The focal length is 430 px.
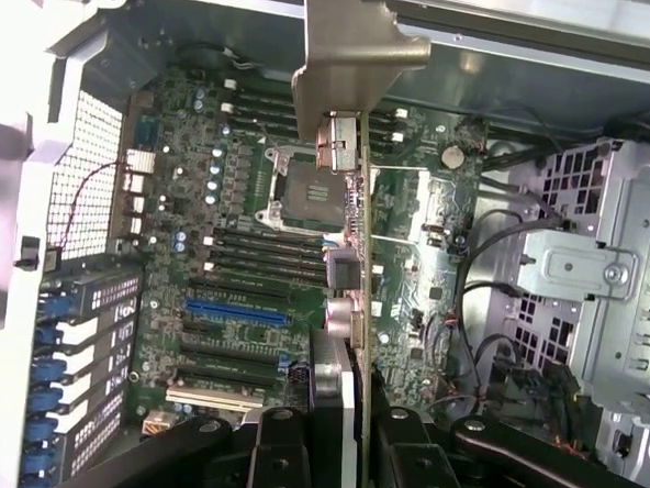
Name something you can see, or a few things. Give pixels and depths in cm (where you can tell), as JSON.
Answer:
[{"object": "processor socket", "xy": [293, 185], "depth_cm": 38.1}, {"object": "gpu", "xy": [361, 300]}]

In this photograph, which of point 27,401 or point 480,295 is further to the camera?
point 480,295

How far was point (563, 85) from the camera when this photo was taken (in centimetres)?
27.4

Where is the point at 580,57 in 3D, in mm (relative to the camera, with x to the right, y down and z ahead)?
(141, -103, 242)

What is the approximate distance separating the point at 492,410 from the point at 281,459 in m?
0.305

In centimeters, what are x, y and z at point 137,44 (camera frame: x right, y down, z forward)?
(-12.4, -13.2, 28.3)

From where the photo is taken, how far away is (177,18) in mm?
268

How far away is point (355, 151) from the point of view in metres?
0.117

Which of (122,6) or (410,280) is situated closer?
(122,6)

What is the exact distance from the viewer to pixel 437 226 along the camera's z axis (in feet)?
1.243

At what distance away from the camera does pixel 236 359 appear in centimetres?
38.6

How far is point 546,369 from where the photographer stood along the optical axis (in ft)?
1.139

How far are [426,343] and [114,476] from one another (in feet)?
1.144

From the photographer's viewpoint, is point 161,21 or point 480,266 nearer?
point 161,21

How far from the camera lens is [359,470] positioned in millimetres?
111

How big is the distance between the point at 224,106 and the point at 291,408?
0.303m

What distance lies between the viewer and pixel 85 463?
0.312 meters

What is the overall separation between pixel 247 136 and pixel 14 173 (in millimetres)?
218
